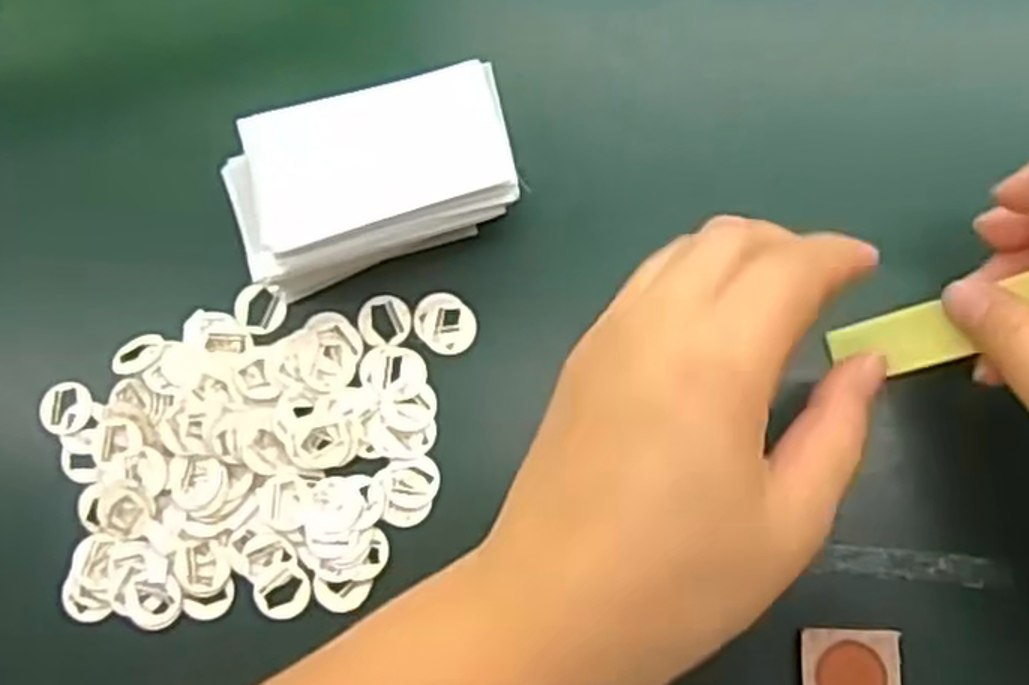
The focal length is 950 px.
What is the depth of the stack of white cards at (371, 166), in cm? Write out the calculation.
Edges: (235, 217), (512, 150)
Actual span ≈ 9.3 cm
Apparent span = √((512 - 235)² + (217 - 150)²) = 285 px
Depth = focal length × actual span / apparent span = 950 × 9.3 / 285 = 31.0 cm
